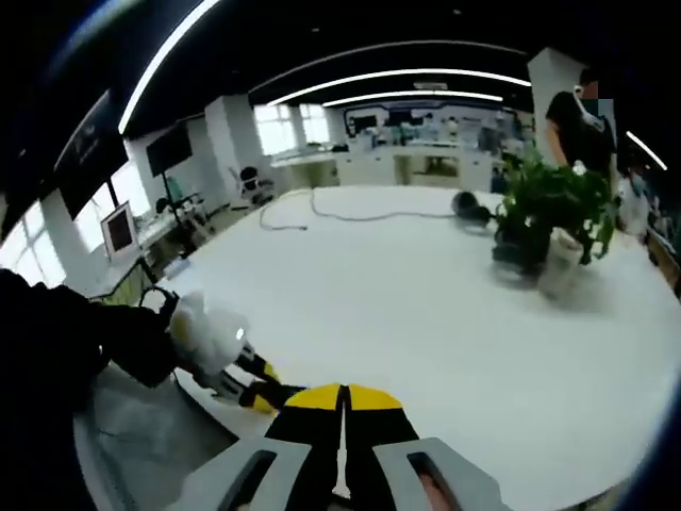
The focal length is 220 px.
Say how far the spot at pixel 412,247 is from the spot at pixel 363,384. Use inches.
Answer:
15.2 inches
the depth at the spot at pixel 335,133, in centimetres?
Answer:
450.3 centimetres
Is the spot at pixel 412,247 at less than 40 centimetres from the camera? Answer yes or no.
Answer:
No
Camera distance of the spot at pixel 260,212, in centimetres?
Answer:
107.5 centimetres
